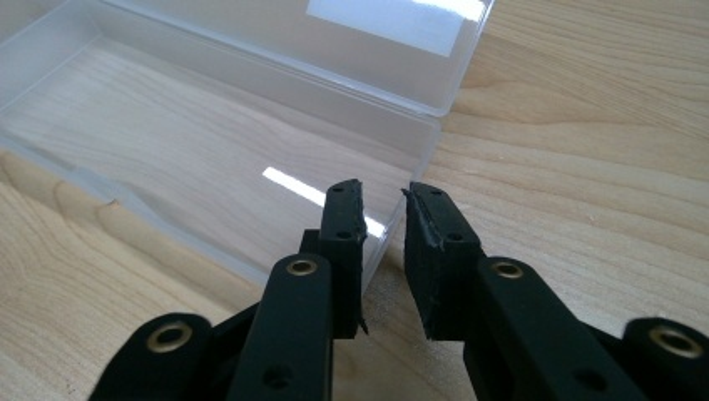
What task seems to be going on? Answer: Possibly closing or handling a plastic box
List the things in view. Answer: Black gripper, clear plastic box, wood-grain surface
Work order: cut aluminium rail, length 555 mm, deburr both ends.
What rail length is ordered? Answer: 555 mm
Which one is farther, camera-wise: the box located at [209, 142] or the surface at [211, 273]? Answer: The box located at [209, 142].
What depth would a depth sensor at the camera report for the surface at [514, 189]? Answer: ~12.9 cm.
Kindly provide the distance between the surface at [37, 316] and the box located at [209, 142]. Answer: ~7.7 cm.
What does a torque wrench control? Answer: How tightly a fastener is turned
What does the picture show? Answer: A black two-fingered gripper is held over a light wood-grain surface beside an open, clear plastic box.
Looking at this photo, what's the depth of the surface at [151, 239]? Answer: ~12.1 cm.
